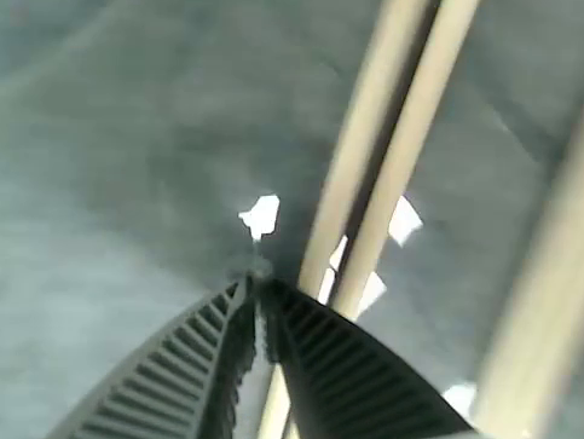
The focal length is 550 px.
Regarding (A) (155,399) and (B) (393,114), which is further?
(B) (393,114)

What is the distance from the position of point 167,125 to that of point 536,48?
0.287ft

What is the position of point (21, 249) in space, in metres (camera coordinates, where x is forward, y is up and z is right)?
(0.137, -0.007, -0.067)

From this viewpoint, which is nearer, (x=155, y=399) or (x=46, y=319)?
(x=155, y=399)

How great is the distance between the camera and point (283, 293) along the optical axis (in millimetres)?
126

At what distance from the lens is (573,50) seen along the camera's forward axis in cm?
12.8

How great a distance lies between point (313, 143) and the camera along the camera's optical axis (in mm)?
135

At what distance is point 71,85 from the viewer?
4.73 inches

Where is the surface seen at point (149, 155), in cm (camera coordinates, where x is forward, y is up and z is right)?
(13.1, 1.5, -3.4)

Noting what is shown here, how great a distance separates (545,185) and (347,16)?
72 millimetres

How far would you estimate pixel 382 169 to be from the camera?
131mm

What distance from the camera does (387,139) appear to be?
130 mm

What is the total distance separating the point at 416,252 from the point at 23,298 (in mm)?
104

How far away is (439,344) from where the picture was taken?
6.37 inches

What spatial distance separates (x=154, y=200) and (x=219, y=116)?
0.03 meters

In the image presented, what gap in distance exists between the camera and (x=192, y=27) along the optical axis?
0.12 m

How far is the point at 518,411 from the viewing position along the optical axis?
164mm

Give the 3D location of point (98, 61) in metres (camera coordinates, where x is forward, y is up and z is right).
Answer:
(0.118, 0.034, -0.042)

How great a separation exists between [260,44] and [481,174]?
0.217 feet

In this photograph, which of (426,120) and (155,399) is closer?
(155,399)

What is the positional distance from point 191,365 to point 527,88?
9.9 centimetres
